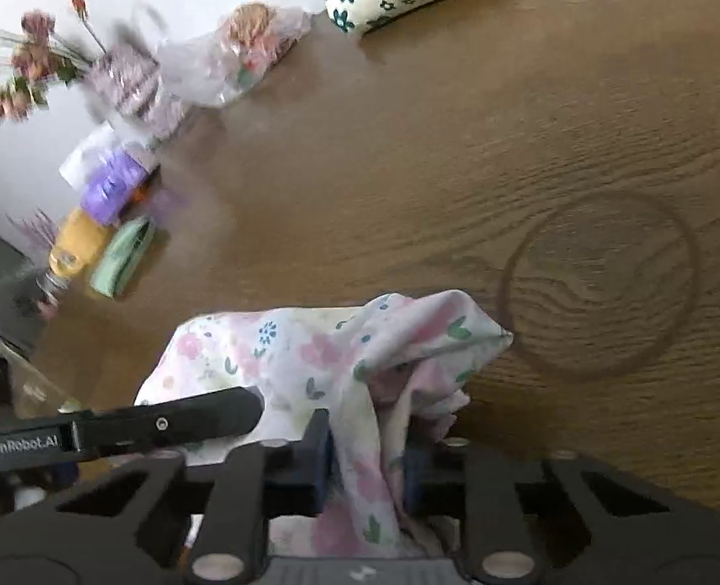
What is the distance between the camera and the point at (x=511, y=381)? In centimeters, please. 18.8 centimeters
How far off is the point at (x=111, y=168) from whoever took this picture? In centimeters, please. 84.1 centimeters
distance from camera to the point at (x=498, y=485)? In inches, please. 3.0 inches
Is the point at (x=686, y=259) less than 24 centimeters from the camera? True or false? True
